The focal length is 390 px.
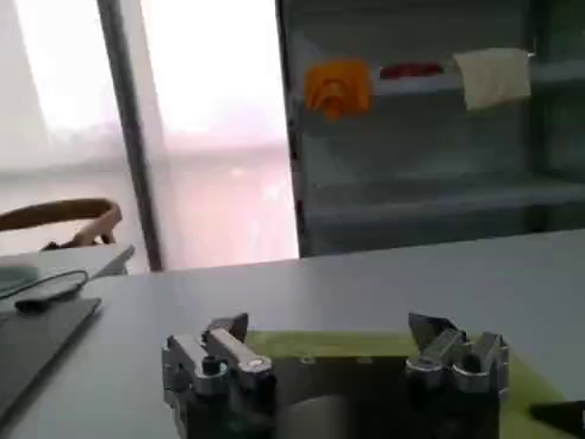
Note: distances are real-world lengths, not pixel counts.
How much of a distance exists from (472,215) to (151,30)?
4.912ft

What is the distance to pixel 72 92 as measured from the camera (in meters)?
1.705

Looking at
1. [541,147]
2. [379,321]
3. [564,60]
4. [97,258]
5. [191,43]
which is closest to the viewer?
[379,321]

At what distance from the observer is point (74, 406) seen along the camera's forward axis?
343 mm

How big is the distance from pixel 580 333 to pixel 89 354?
495mm

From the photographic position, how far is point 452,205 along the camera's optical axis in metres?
1.168

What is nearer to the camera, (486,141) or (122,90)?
(486,141)

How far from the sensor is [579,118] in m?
1.243

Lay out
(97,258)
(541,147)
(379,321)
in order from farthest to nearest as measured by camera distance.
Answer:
1. (541,147)
2. (97,258)
3. (379,321)

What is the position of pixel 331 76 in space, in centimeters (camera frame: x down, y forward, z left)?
(-39.1, 108.1, -10.9)

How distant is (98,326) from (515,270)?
0.540 m

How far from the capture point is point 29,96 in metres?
1.713

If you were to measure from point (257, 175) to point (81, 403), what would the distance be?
1.433 meters

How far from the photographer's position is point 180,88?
1674mm

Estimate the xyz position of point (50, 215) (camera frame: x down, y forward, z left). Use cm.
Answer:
(-1.8, 169.5, 102.7)

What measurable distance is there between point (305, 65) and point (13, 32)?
4.021ft

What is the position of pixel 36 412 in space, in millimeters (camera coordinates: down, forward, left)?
(166, 341, 220)

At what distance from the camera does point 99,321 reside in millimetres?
496

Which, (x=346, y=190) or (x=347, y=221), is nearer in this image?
(x=347, y=221)

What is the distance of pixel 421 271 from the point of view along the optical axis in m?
0.542

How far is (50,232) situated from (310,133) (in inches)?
47.35

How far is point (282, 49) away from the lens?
1444 mm
